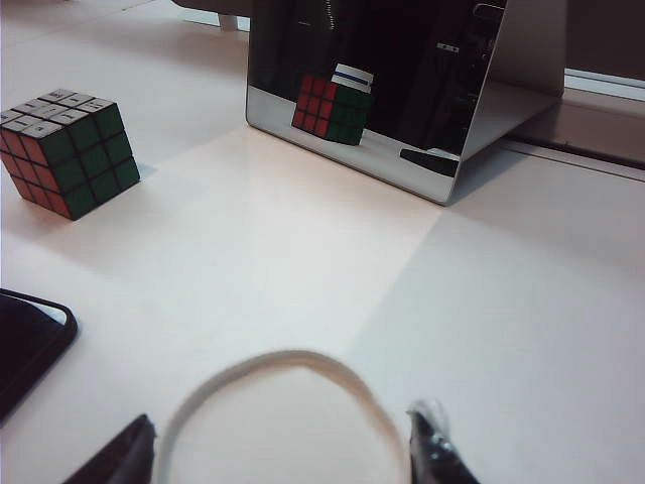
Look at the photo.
The range from the camera to pixel [592, 368] is 20.7 cm.
The depth of pixel [374, 137] is 32.2 cm.
The depth of pixel [427, 394] is 19.9 cm.
Along the camera's viewing axis, pixel [352, 97] is 32.5 cm out.
Of pixel [397, 404] and pixel [184, 468], the one with the larger depth is pixel [397, 404].
The image puts pixel [140, 152] at a depth of 36.1 cm.
